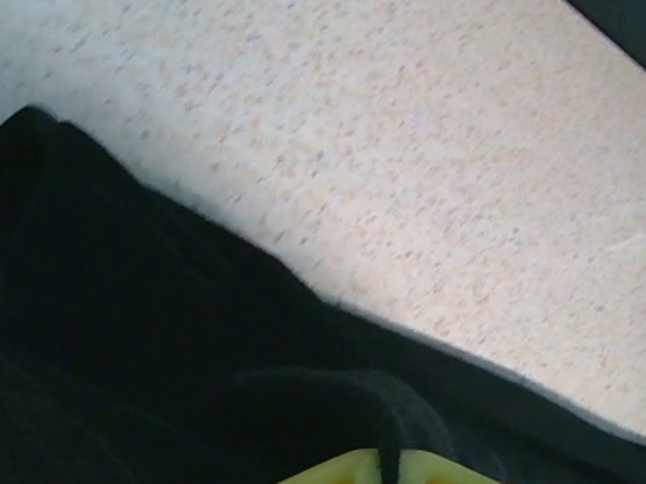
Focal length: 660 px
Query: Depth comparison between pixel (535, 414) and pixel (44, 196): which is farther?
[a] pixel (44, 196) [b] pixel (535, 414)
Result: [b] pixel (535, 414)
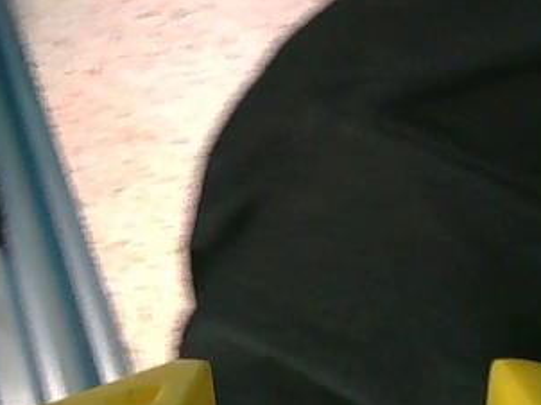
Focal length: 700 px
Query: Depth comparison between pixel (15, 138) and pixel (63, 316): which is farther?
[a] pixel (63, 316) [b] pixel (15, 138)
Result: [b] pixel (15, 138)
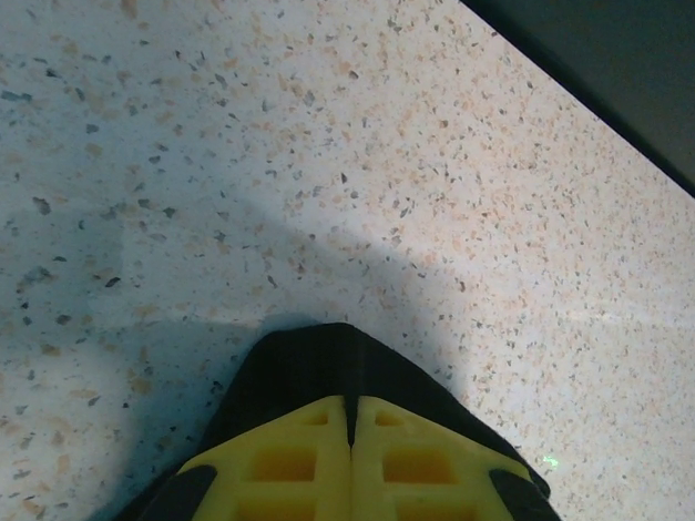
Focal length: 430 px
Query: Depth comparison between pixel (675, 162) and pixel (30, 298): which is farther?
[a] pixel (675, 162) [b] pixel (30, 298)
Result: [a] pixel (675, 162)
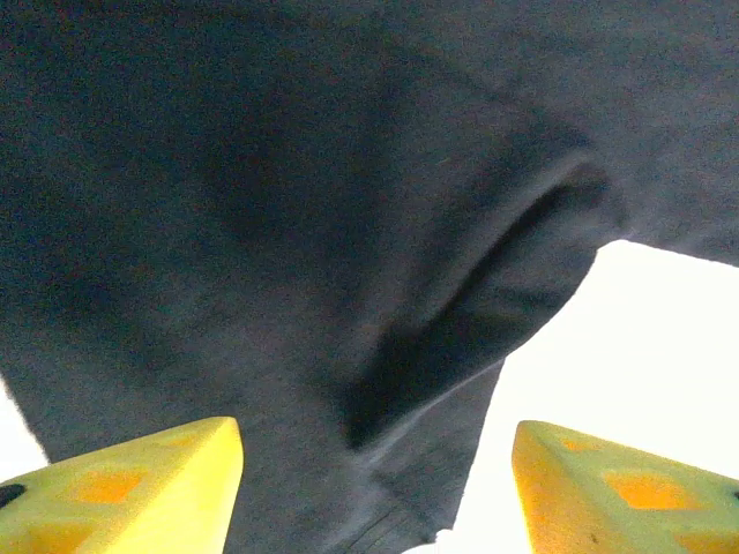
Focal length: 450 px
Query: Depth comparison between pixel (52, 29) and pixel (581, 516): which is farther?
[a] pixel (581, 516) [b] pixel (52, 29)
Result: [b] pixel (52, 29)
